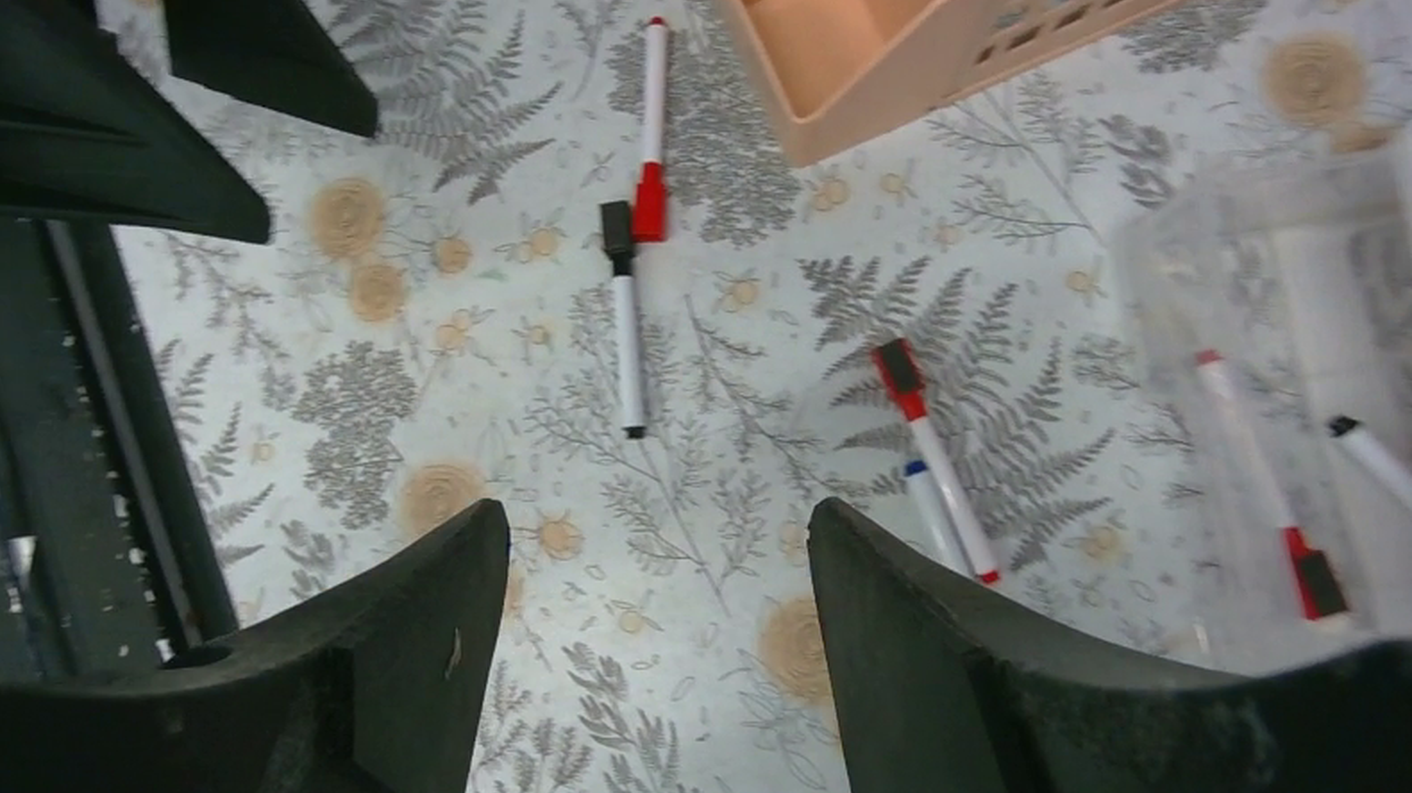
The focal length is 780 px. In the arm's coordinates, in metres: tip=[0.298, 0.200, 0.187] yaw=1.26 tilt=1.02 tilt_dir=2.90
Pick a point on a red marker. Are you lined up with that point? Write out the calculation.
Red marker: at (656, 36)
Spot straight below the gripper: (716, 525)
Gap right in the image ≈ -0.022 m
Gap up in the image ≈ 0.219 m
Image right, in the arm's axes = (cos(yaw), sin(yaw)) = (cos(1.26), sin(1.26)) = (0.306, 0.952)
Image up, in the arm's axes = (-sin(yaw), cos(yaw)) = (-0.952, 0.306)
Move = gap right × image right + gap up × image up = -0.022 × (0.306, 0.952) + 0.219 × (-0.952, 0.306) = (-0.215, 0.046) m
Goal = tip + move = (0.298, 0.200) + (-0.215, 0.046) = (0.083, 0.246) m
Length of the move = √((-0.215)² + 0.046²) = 0.220 m
Lined up (within 0.02 m)? 0.220 ≥ 0.02, so no
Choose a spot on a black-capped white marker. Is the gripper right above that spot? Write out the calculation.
Black-capped white marker: at (619, 247)
Spot straight below the gripper: (716, 525)
Gap right in the image ≈ -0.039 m
Gap up in the image ≈ 0.120 m
Image right, in the arm's axes = (cos(yaw), sin(yaw)) = (cos(1.26), sin(1.26)) = (0.306, 0.952)
Image up, in the arm's axes = (-sin(yaw), cos(yaw)) = (-0.952, 0.306)
Move = gap right × image right + gap up × image up = -0.039 × (0.306, 0.952) + 0.120 × (-0.952, 0.306) = (-0.126, 0.000) m
Goal = tip + move = (0.298, 0.200) + (-0.126, 0.000) = (0.172, 0.200) m
Length of the move = √((-0.126)² + 0.000²) = 0.126 m
Lined up (within 0.02 m)? 0.126 ≥ 0.02, so no
